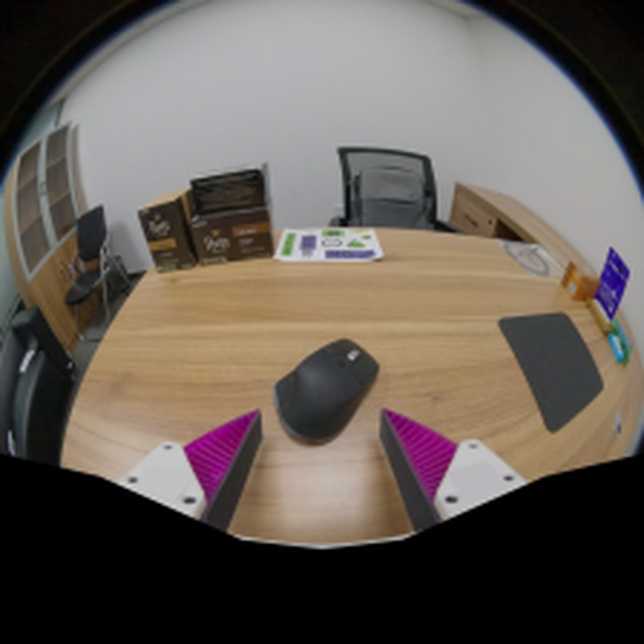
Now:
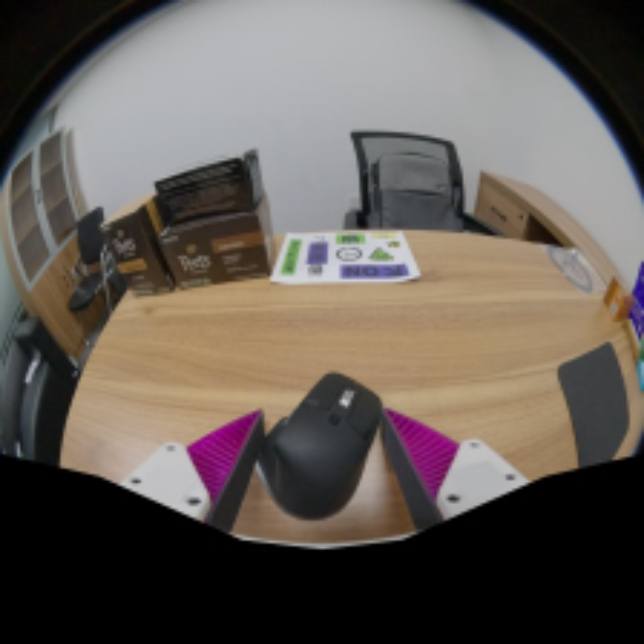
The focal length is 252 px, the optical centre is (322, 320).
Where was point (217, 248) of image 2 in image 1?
[235, 233]
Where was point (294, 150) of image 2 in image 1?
[286, 162]
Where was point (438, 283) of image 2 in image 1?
[398, 262]
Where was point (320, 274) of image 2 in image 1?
[310, 256]
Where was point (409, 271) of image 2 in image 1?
[376, 254]
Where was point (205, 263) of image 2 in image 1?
[225, 244]
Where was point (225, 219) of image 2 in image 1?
[244, 212]
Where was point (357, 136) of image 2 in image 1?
[343, 151]
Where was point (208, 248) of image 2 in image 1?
[228, 233]
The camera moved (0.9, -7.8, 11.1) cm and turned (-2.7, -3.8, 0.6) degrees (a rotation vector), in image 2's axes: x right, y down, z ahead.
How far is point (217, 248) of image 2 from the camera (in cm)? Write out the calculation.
In image 1: (235, 233)
Lens distortion: too large to triangulate
Depth: about 29.9 cm
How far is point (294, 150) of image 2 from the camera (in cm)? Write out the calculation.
In image 1: (286, 162)
Lens distortion: too large to triangulate
Depth: about 118.4 cm
